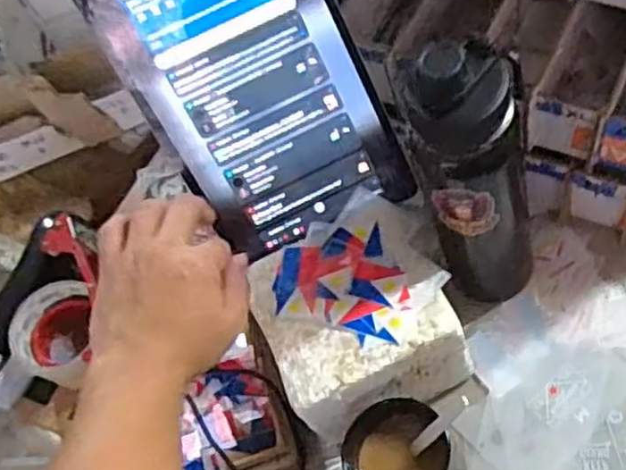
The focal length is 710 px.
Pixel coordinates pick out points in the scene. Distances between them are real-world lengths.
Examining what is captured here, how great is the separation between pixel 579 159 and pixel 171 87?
1.067 feet

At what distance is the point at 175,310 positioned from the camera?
18.73 inches

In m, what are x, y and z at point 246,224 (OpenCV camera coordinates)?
(-0.049, -0.006, 0.601)

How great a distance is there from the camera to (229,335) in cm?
50.3

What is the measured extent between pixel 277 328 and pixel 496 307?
0.679ft

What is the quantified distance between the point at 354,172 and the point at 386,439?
8.47 inches

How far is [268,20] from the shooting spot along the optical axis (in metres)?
0.562

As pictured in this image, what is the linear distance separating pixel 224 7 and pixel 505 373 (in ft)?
1.187

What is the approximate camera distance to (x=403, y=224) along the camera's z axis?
56.7 cm

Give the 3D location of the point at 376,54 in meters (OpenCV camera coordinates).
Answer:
(0.056, -0.146, 0.613)

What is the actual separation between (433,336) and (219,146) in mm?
218

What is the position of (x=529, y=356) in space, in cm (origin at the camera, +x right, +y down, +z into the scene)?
(18.9, 10.6, 59.8)

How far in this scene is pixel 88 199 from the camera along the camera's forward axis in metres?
0.889

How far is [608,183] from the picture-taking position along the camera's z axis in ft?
1.914

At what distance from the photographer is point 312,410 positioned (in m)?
0.529

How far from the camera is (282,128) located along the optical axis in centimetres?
58.3

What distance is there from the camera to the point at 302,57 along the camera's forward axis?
22.44 inches
